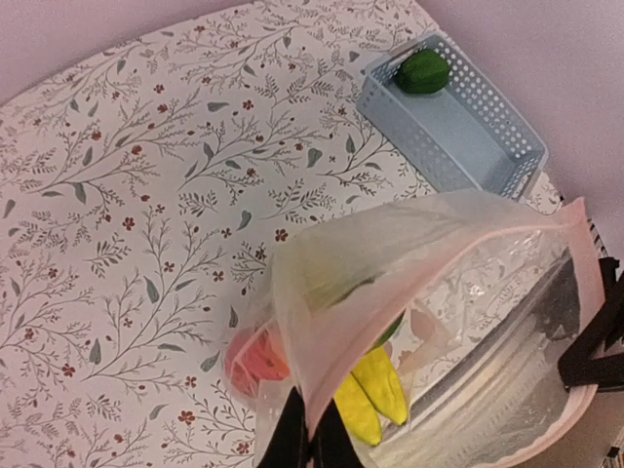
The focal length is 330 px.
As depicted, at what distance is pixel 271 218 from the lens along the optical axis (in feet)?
1.376

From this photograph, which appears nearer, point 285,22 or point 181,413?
point 181,413

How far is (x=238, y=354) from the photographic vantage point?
0.355 m

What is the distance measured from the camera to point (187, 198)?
40.5cm

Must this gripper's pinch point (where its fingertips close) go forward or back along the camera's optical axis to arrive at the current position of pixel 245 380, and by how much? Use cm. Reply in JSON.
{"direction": "forward", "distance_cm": 26.3}

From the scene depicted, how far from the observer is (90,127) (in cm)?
40.0

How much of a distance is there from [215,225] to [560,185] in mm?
704

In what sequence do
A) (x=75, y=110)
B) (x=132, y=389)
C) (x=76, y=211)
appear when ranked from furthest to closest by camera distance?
(x=75, y=110), (x=76, y=211), (x=132, y=389)

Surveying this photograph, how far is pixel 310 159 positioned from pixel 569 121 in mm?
544

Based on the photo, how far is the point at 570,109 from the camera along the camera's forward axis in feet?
1.618

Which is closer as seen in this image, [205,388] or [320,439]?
[320,439]

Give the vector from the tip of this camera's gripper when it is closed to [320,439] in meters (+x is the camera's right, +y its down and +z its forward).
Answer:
(0.002, -0.004, -0.028)

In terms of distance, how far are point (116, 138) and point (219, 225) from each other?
0.665 feet

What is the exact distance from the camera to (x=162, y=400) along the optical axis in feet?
1.095

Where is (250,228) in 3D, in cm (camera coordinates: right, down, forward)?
(-7.3, -0.2, 41.1)

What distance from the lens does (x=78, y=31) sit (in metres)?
0.377

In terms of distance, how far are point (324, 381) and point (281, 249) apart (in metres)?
0.325

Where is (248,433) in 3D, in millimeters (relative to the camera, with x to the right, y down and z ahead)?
(-73, 243, 343)

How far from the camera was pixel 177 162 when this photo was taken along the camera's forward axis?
0.414m

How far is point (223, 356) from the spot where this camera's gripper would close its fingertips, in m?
0.304

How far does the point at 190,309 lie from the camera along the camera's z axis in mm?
371

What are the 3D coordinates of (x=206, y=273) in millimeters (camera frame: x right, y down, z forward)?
(-124, 52, 386)

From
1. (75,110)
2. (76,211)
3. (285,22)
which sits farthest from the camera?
(285,22)

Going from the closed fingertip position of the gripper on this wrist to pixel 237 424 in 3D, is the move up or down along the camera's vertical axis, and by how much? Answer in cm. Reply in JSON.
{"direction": "down", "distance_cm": 18.0}

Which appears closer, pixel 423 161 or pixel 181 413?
pixel 181 413

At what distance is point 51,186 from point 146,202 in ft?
0.515
